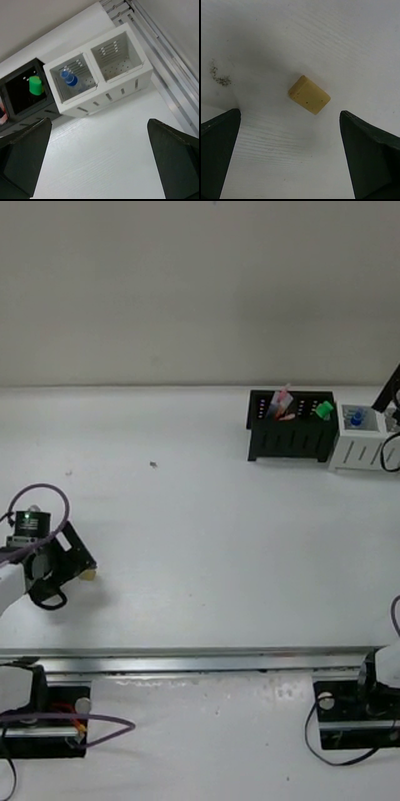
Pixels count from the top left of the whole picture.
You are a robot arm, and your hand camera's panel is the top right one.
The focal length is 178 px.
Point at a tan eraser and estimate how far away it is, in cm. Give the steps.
Position in the image: (309, 94)
Edge pixels: (294, 83), (322, 107)
Apparent size = √((322 − 294)² + (107 − 83)²) = 37 px
Real size ≈ 3.4 cm
Distance = focal length × real size / apparent size = 178 × 3.4 / 37 = 16.4 cm
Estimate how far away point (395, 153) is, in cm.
6.7
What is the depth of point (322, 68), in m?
0.156
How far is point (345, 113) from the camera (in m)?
0.136
